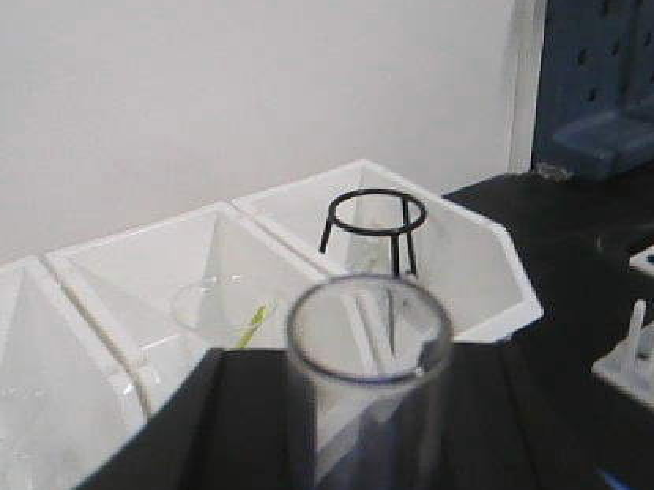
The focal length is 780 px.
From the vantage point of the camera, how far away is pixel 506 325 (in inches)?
23.75

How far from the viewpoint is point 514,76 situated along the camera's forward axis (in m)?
0.940

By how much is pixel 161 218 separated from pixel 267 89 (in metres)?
0.157

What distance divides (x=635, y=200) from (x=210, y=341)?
586 millimetres

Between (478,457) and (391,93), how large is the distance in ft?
2.514

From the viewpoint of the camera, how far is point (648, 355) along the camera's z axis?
2.036ft

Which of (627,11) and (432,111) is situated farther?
(627,11)

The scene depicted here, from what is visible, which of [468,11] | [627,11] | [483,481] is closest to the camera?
[483,481]

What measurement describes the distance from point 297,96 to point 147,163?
16.3cm

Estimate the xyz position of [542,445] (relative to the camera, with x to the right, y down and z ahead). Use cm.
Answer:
(2.6, 2.4, 9.4)

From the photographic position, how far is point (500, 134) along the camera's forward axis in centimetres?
96.8

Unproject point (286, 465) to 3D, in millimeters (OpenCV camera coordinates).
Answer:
(-5, 26, 94)

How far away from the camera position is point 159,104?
0.677 metres

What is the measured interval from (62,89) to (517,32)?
54.1 cm

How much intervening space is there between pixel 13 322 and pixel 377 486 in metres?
0.568

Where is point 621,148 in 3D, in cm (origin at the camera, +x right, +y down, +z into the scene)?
(36.3, -11.8, 93.5)

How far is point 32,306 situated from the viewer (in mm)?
589

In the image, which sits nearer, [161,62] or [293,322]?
[293,322]

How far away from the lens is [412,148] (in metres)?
0.884

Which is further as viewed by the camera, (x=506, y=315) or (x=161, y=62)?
(x=161, y=62)

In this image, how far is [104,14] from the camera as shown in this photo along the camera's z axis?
61.8cm

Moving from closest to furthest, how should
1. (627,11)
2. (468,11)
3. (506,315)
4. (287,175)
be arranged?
(506,315), (287,175), (468,11), (627,11)

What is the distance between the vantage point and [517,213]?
89.3 centimetres
